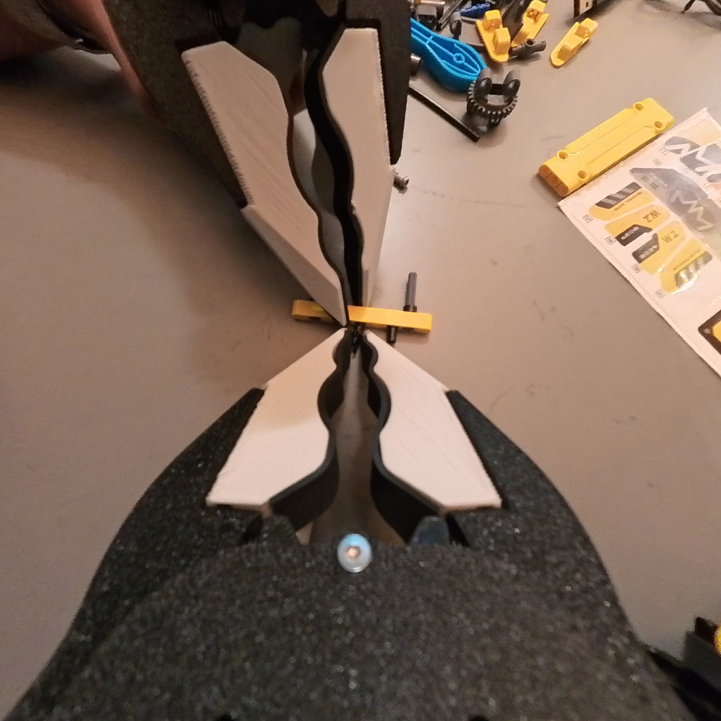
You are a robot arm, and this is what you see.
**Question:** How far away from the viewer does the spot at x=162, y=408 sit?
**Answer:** 14.6 cm

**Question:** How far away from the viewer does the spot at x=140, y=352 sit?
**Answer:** 15.2 cm

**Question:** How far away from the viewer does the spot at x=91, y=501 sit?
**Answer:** 13.6 cm

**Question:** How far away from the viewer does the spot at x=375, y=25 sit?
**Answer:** 10.4 cm

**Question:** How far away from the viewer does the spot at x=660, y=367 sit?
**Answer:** 15.6 cm

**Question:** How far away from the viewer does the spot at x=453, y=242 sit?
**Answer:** 17.1 cm

